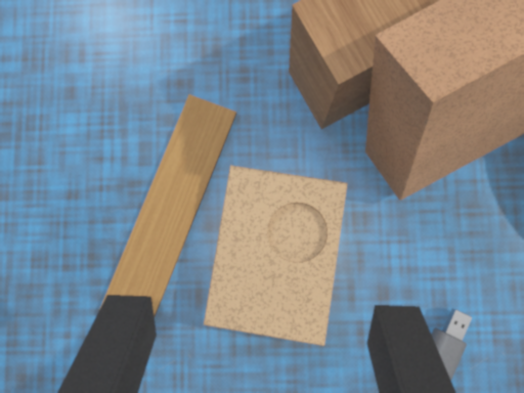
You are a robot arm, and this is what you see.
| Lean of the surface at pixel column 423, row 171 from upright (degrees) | 18 |
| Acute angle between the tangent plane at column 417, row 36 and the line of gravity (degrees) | 72 |
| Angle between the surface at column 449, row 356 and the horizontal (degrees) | 1 |
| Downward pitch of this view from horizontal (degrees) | 84 |
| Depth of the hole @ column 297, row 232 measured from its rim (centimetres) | 0.3 |
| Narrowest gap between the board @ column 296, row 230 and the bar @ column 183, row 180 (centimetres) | 1.0 |
